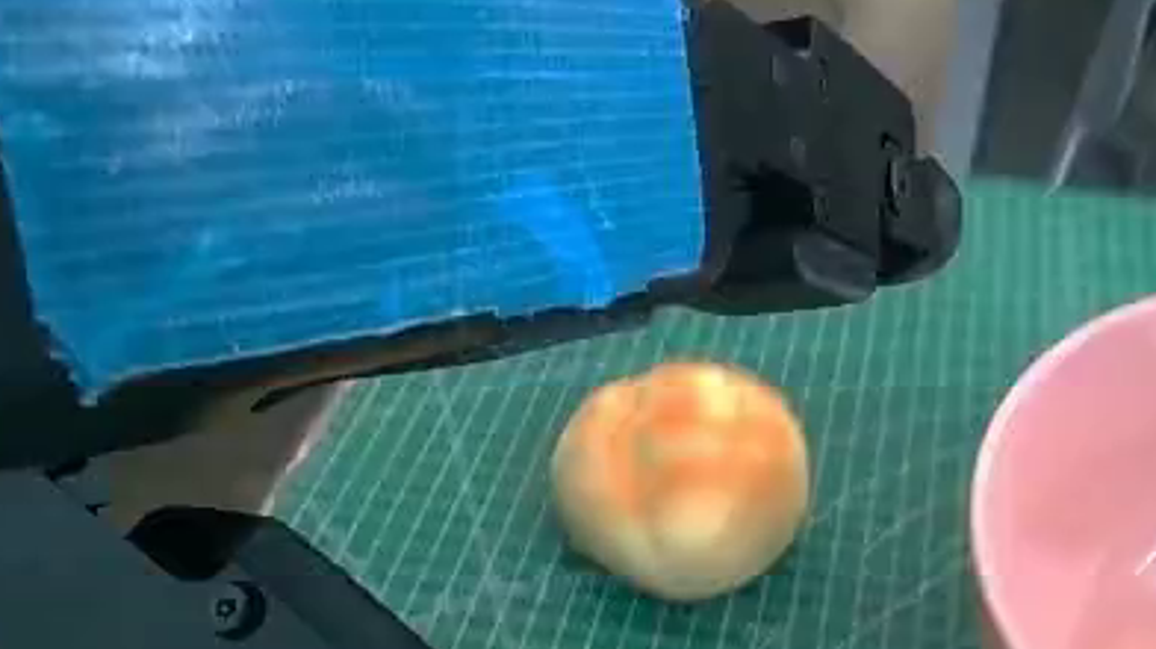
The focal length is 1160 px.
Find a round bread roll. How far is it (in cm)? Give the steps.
Pixel: (682, 458)
Endpoints: (552, 482), (809, 482)
Apparent size = 809 - 552 = 257 px
Actual size ≈ 7.7 cm
Depth = focal length · actual size / apparent size = 1160 · 7.7 / 257 = 34.8 cm
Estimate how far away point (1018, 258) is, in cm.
48.4
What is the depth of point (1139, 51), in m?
1.072
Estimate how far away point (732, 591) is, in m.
0.358
